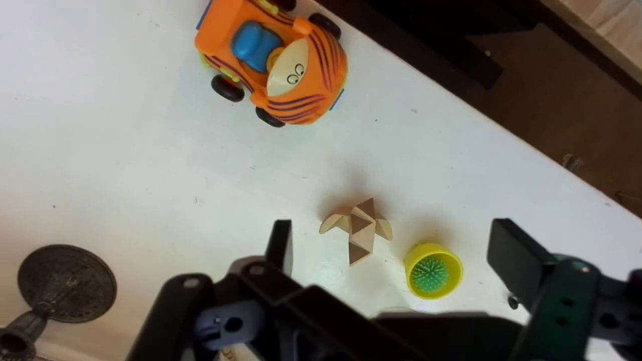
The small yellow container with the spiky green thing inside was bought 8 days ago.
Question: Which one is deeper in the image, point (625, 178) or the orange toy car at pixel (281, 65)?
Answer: Point (625, 178) is deeper.

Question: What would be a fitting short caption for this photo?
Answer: Small objects on a white tabletop

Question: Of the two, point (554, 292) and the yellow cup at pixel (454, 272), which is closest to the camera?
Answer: Point (554, 292), it seems.

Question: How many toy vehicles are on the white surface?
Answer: There is one toy vehicle.

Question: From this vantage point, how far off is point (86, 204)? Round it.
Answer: Approximately 35 cm.

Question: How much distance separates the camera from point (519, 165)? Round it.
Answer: Roughly 36 cm.

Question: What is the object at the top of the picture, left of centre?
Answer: An orange striped toy car

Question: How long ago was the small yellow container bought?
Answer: 8 days ago

